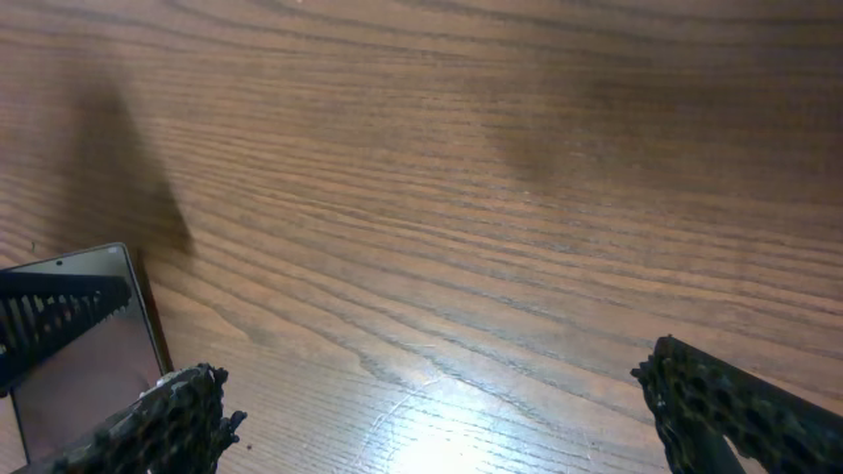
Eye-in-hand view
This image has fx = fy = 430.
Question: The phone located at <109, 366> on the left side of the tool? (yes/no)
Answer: yes

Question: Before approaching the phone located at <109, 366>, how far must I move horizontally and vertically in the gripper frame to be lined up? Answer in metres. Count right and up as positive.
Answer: (-0.202, -0.122)

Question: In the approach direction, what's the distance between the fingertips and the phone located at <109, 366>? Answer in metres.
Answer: 0.142

